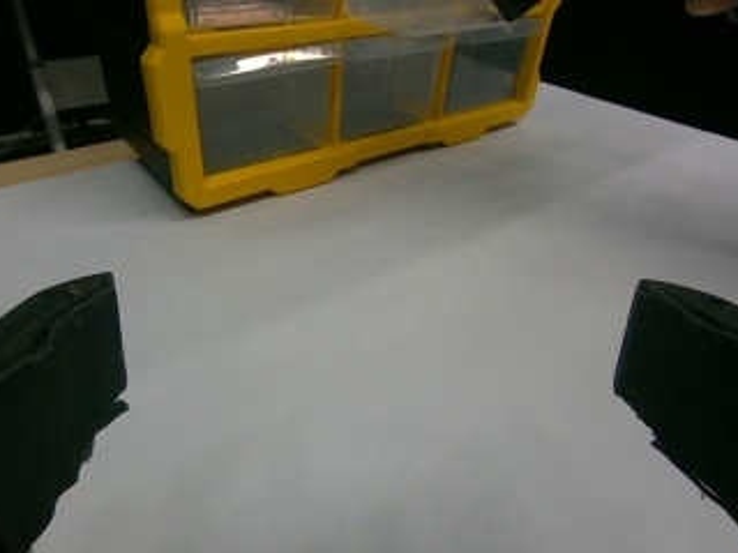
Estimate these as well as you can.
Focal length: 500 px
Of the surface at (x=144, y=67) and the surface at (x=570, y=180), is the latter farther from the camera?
Yes.
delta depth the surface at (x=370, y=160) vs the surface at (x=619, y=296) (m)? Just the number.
0.128
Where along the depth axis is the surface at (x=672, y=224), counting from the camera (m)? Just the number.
0.411
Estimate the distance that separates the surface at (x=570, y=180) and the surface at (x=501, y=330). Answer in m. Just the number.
0.227
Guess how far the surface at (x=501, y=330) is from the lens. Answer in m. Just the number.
0.292
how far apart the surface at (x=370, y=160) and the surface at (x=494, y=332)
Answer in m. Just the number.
0.228
